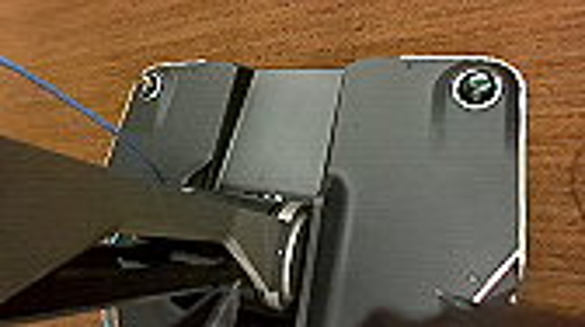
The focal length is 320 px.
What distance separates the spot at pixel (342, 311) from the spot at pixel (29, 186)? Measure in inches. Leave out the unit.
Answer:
13.3
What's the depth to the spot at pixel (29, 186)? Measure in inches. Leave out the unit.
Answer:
6.4
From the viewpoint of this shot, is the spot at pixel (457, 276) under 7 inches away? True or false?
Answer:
false
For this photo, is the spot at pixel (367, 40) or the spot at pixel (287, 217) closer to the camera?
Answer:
spot at pixel (287, 217)
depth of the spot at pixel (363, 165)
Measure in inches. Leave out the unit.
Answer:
16.5
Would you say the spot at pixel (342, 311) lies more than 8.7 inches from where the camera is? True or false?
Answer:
true
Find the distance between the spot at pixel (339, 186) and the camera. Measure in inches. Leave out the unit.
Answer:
16.5
